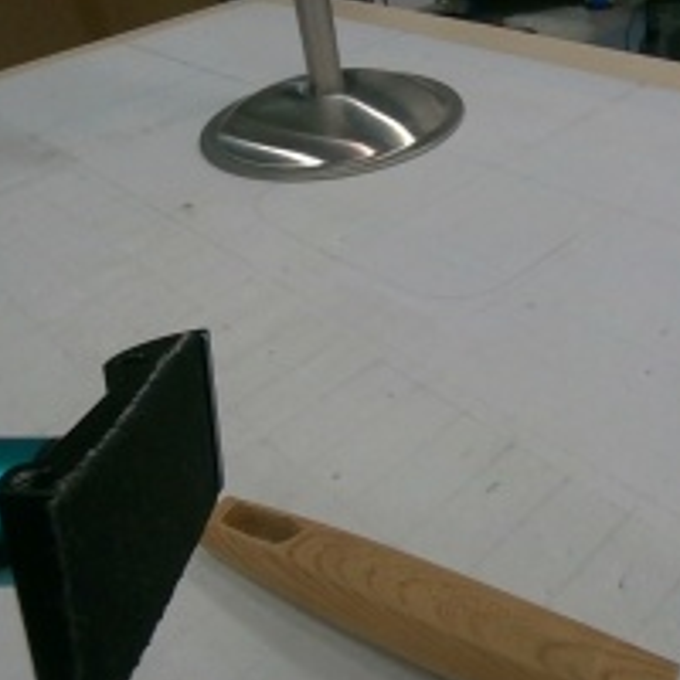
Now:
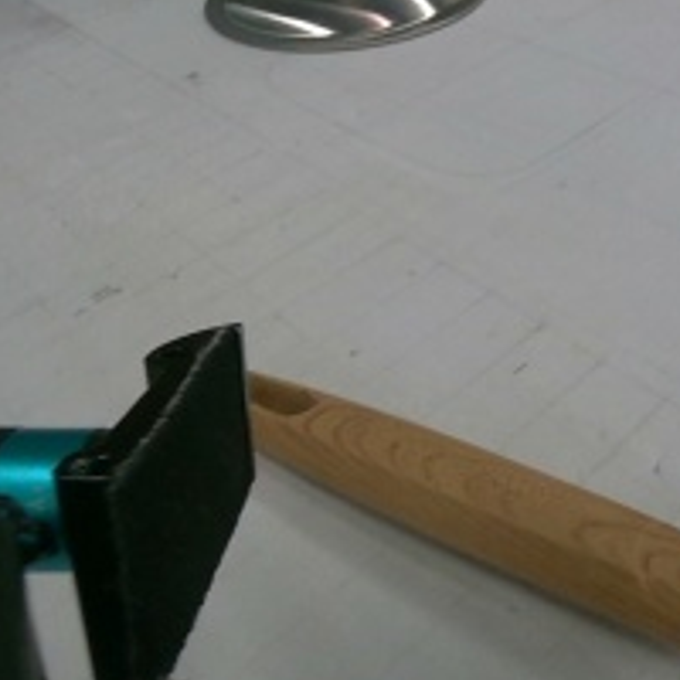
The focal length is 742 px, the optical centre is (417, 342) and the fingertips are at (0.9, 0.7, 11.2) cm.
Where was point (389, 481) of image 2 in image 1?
[367, 606]
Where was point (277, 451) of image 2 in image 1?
[262, 577]
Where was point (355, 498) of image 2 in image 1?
[336, 622]
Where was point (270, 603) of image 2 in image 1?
out of view
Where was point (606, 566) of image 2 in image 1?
out of view
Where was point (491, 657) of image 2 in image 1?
out of view
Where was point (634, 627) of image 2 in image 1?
out of view
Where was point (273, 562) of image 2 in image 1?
out of view
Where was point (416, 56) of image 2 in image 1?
[395, 183]
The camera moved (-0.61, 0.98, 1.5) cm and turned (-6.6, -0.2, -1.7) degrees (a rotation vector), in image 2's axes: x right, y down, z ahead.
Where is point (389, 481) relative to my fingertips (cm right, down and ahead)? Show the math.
Same point in image 1: (367, 606)
Lens distortion: small
Without the rotation = (367, 606) rotated by (6.6, 0.2, 1.7) degrees = (365, 512)
Disparity in y = 512 − 481 = 31 px
Pixels from centre = 512 − 342 = 170 px
Depth = (focal length × move down − pixels from centre × move ahead) / disparity = (742 × 0.98 − 170 × 1.5) / 31 = (727.16 − 255) / 31 = 472.16 / 31 = 15.2 cm
Right of the camera = (x − centre x) × depth / focal length = (389 − 417) × 15.2 / 742 = -0.6 cm
Down from the camera = (y − centre y) × depth / focal length = (481 − 342) × 15.2 / 742 = 2.8 cm
From the fingertips = (right, down, depth) − fingertips = (-0.6, 2.8, 15.2) − (0.9, 0.7, 11.2) = (-1.5, 2.1, 4.0) cm
Between the fingers? no
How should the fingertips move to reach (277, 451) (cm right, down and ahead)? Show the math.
Same point in image 1: (262, 577)
Lens distortion: small
Without the rotation = (262, 577) rotated by (6.6, 0.2, 1.7) degrees = (264, 481)
Disparity in y = 481 − 451 = 30 px
Pixels from centre = 481 − 342 = 139 px
Depth = (focal length × move down − pixels from centre × move ahead) / disparity = (742 × 0.98 − 139 × 1.5) / 30 = (727.16 − 208.5) / 30 = 518.66 / 30 = 17.3 cm
Right of the camera = (x − centre x) × depth / focal length = (277 − 417) × 17.3 / 742 = -3.3 cm
Down from the camera = (y − centre y) × depth / focal length = (451 − 342) × 17.3 / 742 = 2.5 cm
From the fingertips = (right, down, depth) − fingertips = (-3.3, 2.5, 17.3) − (0.9, 0.7, 11.2) = (-4.2, 1.8, 6.1) cm
Between the fingers? no
